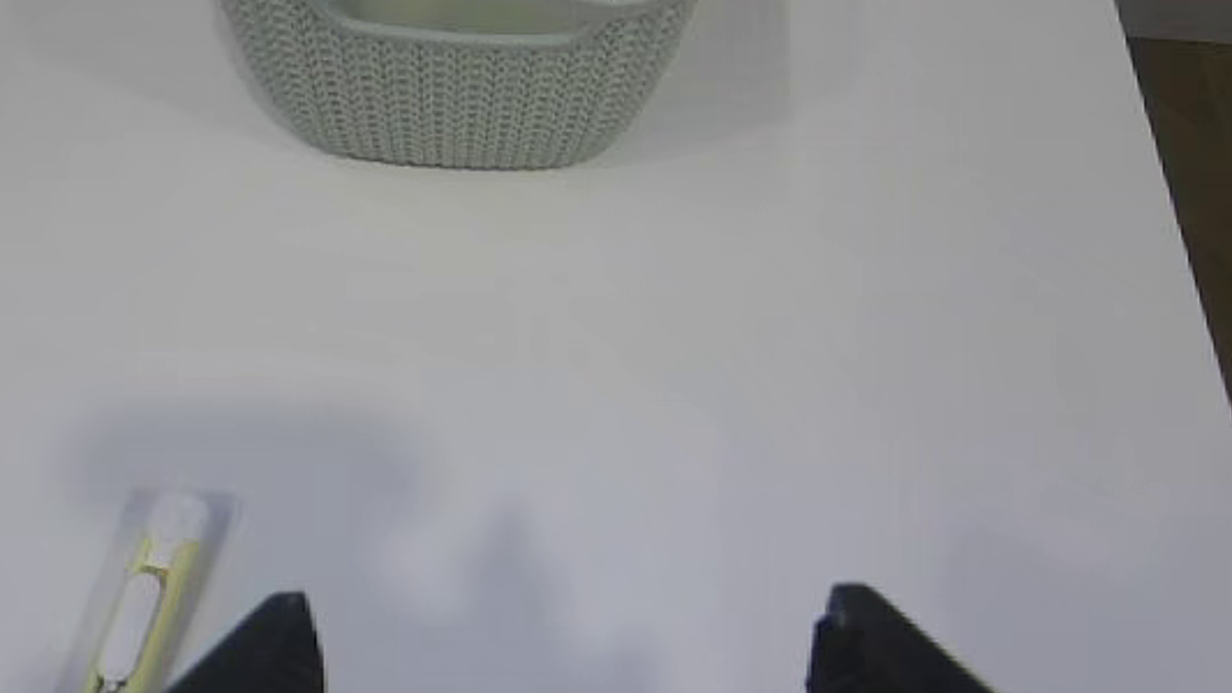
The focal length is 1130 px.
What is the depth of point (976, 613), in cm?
33.5
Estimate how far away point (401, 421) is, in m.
0.343
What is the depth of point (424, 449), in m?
0.339
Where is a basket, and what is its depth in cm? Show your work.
Location: (525, 98)
Edge pixels: (229, 20), (685, 20)
Span in pixels = 685 - 229 = 456 px
Real span: about 13.2 cm
Depth = focal length * real span / span in pixels = 1130 * 13.2 / 456 = 32.7 cm
